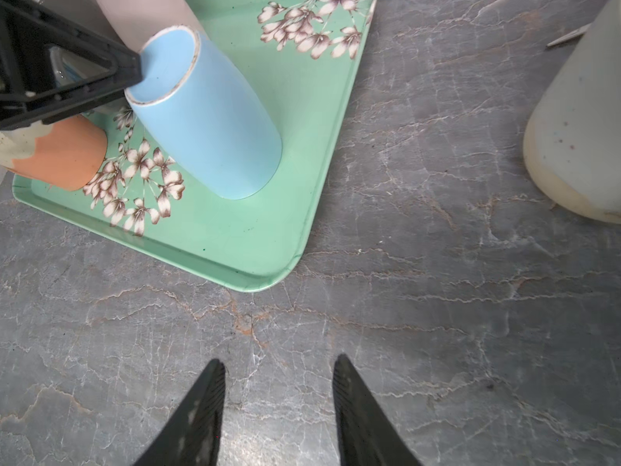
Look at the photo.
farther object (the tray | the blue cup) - The tray.
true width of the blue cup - 75 mm.
